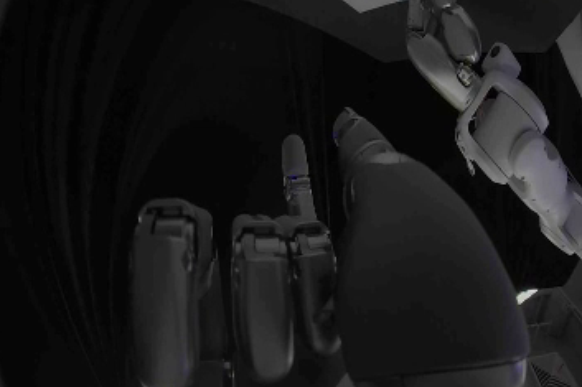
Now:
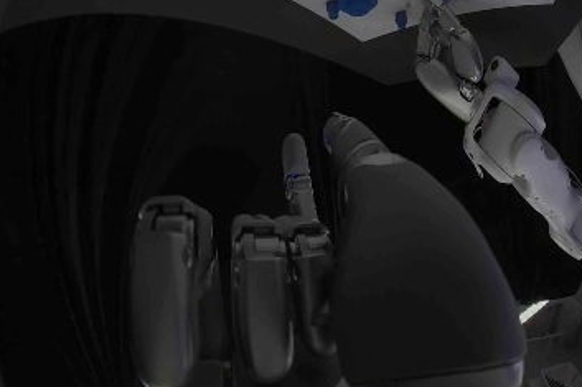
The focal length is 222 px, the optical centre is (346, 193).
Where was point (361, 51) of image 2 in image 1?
[358, 23]
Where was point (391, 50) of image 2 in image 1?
[389, 23]
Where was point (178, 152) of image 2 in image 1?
[168, 124]
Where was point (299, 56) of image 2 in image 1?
[294, 29]
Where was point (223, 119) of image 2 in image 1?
[214, 91]
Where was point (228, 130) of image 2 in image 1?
[219, 102]
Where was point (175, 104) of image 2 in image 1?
[165, 75]
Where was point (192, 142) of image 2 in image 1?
[182, 114]
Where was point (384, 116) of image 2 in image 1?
[380, 93]
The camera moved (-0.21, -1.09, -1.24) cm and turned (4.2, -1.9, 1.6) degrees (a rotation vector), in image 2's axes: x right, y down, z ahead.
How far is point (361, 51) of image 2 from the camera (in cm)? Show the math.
Same point in image 1: (358, 23)
Lens distortion: too large to triangulate
Depth ~ 52.3 cm
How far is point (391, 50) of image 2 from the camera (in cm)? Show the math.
Same point in image 1: (389, 23)
Lens distortion: too large to triangulate
Depth ~ 51.3 cm
